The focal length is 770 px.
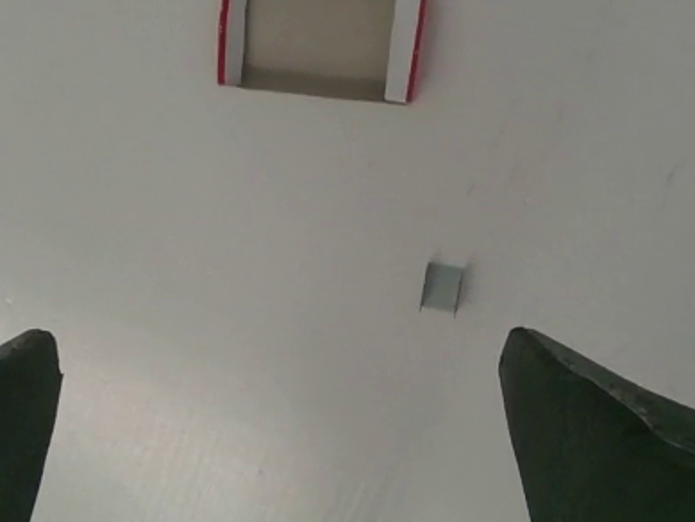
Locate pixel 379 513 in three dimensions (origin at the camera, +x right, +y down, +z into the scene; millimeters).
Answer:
(12, 99, 302)

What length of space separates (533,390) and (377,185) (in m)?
0.15

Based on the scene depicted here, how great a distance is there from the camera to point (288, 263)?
284 millimetres

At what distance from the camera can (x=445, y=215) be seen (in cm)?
27.2

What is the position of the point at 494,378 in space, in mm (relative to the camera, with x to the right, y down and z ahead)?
(52, 42, 283)

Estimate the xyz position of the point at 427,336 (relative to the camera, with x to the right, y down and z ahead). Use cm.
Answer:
(2.9, 2.8, 28.3)

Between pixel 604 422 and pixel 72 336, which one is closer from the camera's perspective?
pixel 604 422

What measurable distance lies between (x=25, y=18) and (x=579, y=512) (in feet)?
0.85

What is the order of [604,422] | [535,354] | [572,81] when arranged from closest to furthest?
[604,422] → [535,354] → [572,81]

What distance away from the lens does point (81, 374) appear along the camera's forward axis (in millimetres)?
309

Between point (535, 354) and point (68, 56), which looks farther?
point (68, 56)

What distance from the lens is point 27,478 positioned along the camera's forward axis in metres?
0.12

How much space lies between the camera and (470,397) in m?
0.29

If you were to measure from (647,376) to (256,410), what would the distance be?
0.14 metres

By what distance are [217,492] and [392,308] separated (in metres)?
0.11

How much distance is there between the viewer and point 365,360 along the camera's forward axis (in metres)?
0.29

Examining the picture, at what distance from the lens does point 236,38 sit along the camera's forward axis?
263mm

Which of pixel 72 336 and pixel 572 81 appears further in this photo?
pixel 72 336

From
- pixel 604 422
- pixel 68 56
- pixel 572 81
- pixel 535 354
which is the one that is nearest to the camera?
pixel 604 422

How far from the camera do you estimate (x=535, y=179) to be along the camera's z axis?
0.868 feet

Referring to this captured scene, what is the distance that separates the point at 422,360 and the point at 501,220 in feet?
0.19

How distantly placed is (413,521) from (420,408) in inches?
1.86

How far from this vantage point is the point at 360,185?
0.27 meters
